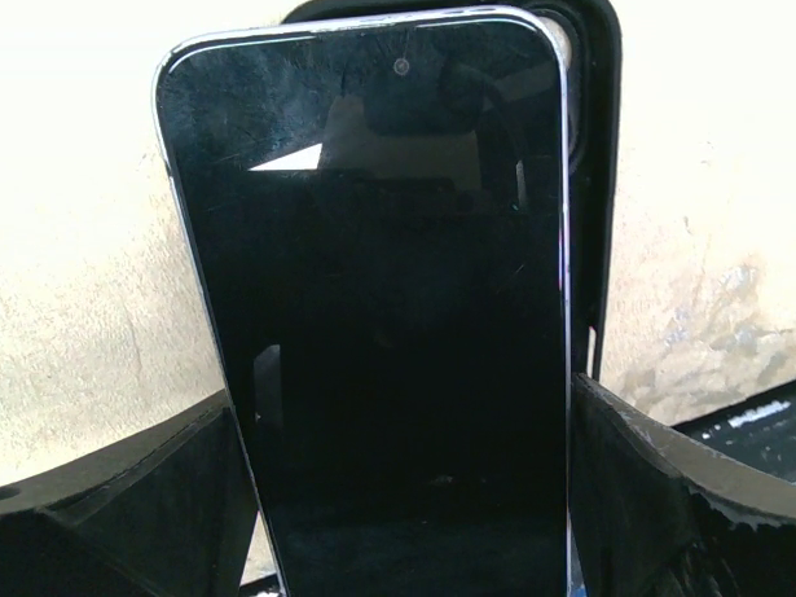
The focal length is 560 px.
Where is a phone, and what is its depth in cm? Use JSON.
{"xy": [364, 134], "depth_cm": 9.5}
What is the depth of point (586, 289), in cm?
15.5
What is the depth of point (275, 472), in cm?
11.9
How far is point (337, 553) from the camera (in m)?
0.129
